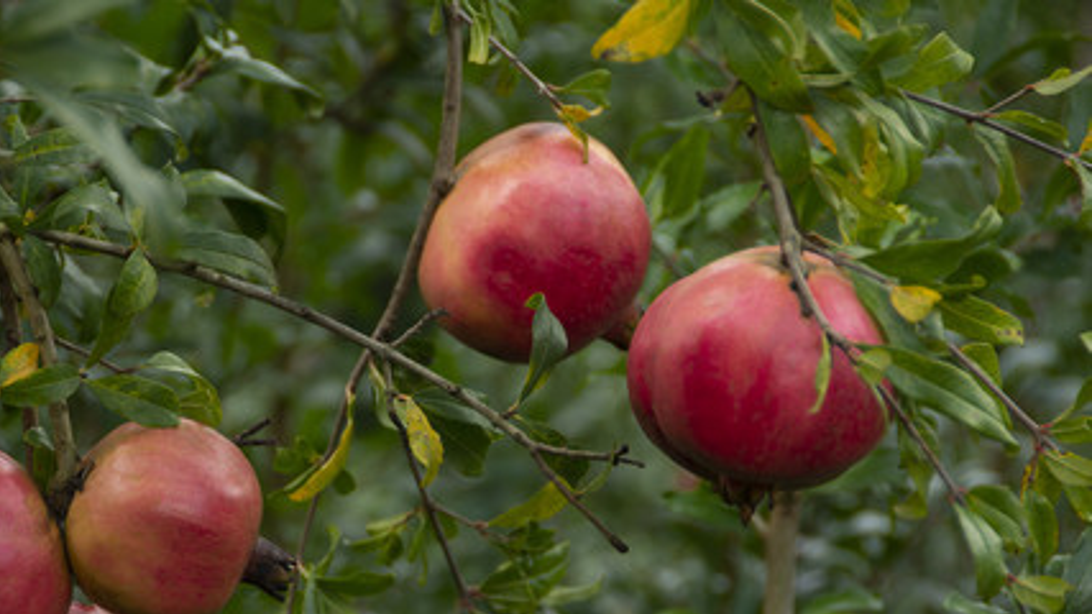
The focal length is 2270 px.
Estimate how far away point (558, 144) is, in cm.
83.6
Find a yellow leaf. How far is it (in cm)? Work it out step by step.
Location: (326, 466)
Edges: (303, 500), (351, 395)
Span in pixels = √((351 - 303)² + (500 - 395)²) = 115 px
Physical span ≈ 4.1 cm
Distance = focal length · physical span / span in pixels = 2270 · 4.1 / 115 = 80.9 cm
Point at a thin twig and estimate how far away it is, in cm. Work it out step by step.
Location: (814, 308)
Edges: (753, 98), (957, 502)
Span in pixels = √((957 - 753)² + (502 - 98)²) = 453 px
Physical span ≈ 15.1 cm
Distance = focal length · physical span / span in pixels = 2270 · 15.1 / 453 = 75.7 cm
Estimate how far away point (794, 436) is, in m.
0.764
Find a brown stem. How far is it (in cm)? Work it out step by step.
Location: (374, 349)
Edges: (47, 231), (625, 543)
Span in pixels = √((625 - 47)² + (543 - 231)²) = 657 px
Physical span ≈ 23.5 cm
Distance = focal length · physical span / span in pixels = 2270 · 23.5 / 657 = 81.2 cm
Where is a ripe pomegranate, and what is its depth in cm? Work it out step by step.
Location: (753, 374)
Edges: (645, 313), (873, 446)
Span in pixels = √((873 - 645)² + (446 - 313)²) = 264 px
Physical span ≈ 9.0 cm
Distance = focal length · physical span / span in pixels = 2270 · 9.0 / 264 = 77.4 cm
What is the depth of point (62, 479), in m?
0.783
